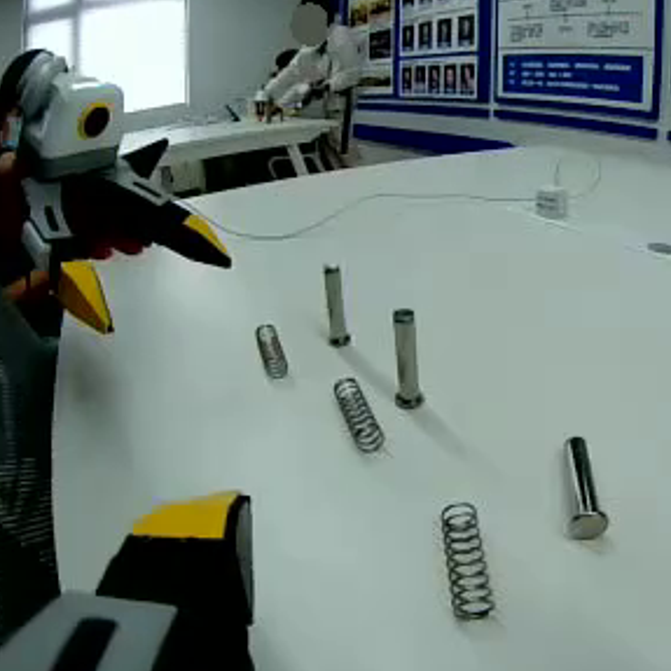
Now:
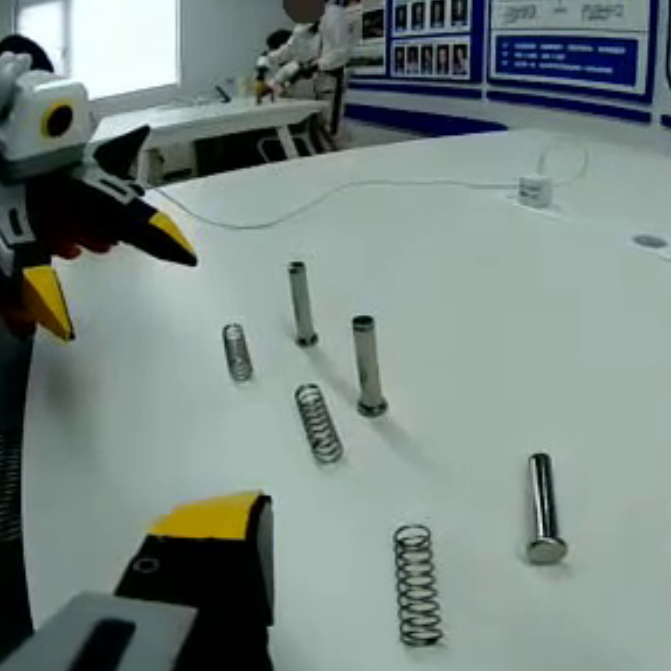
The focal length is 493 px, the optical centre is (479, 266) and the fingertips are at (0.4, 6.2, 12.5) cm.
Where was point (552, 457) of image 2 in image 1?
[587, 440]
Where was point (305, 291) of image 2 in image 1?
[338, 293]
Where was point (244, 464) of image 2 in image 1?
[282, 454]
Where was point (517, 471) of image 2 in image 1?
[553, 455]
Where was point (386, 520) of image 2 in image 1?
[431, 501]
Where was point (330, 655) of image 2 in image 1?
[371, 633]
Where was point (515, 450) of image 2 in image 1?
[548, 438]
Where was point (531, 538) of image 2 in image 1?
[573, 514]
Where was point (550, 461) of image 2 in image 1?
[585, 444]
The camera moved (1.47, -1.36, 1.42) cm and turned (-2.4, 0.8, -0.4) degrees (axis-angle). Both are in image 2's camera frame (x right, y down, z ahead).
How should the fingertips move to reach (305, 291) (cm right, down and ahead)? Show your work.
Same point in image 1: (338, 293)
Lens distortion: too large to triangulate
Depth ≈ 31.3 cm
Right of the camera ≈ -11.6 cm
Down from the camera ≈ 1.6 cm
Offset = (right, down, depth) − fingertips = (-11.6, 1.6, 31.3) − (0.4, 6.2, 12.5) = (-12.0, -4.6, 18.8) cm
Between the fingers? no
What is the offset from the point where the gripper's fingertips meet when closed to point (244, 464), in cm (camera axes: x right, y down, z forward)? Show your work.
Same point in image 1: (282, 454)
Lens distortion: too large to triangulate
Depth ≈ 21.8 cm
Right of the camera ≈ -12.1 cm
Down from the camera ≈ 10.1 cm
Offset = (right, down, depth) − fingertips = (-12.1, 10.1, 21.8) − (0.4, 6.2, 12.5) = (-12.5, 3.9, 9.3) cm
Between the fingers? no
